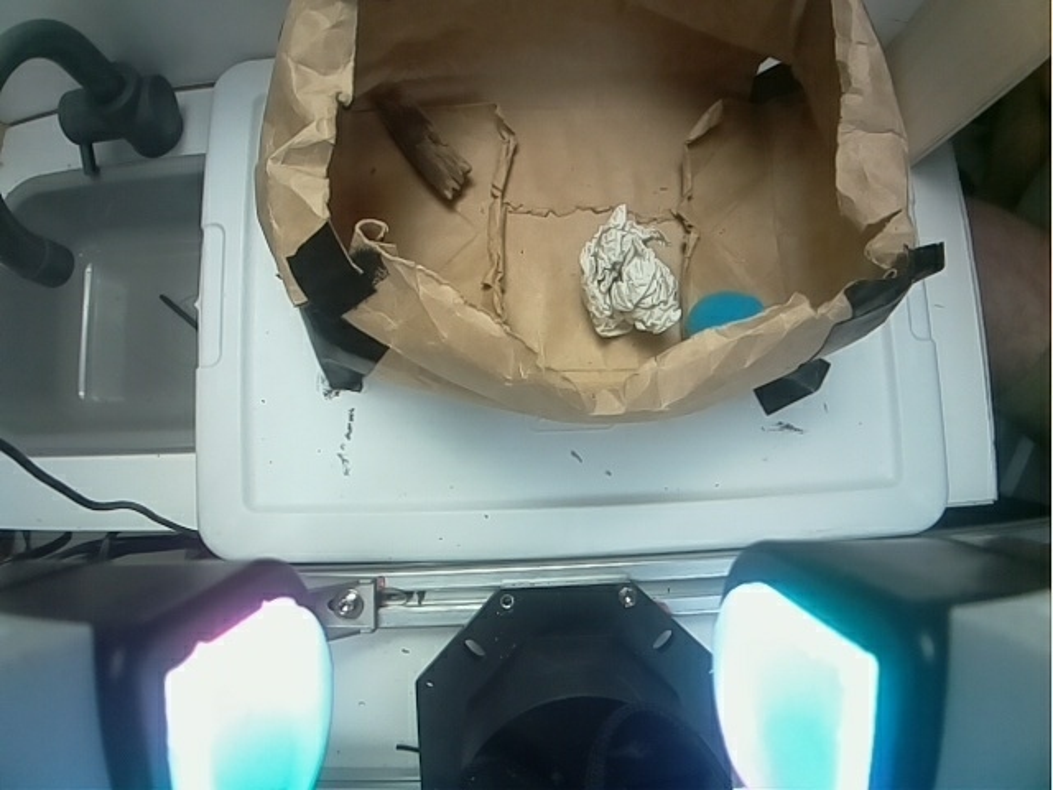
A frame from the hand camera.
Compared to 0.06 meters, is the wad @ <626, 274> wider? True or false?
False.

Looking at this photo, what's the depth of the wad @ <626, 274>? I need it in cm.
26.6 centimeters.

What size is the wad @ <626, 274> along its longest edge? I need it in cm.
6.0 centimeters.

